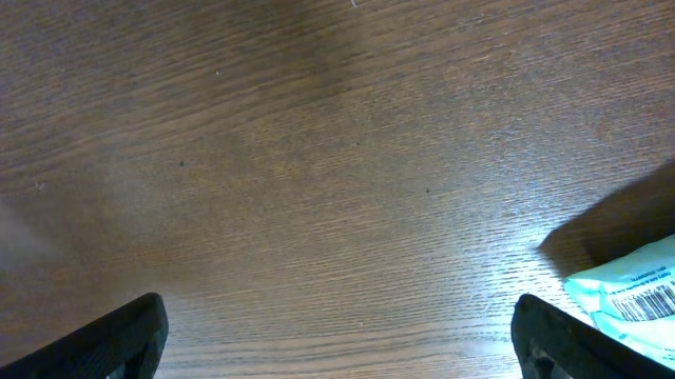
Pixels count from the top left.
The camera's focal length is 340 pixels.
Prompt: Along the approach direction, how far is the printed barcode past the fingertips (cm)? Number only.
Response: 4.6

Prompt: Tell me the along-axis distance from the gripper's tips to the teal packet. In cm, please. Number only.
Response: 5.2

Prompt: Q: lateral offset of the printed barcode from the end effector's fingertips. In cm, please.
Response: 14.0 to the right

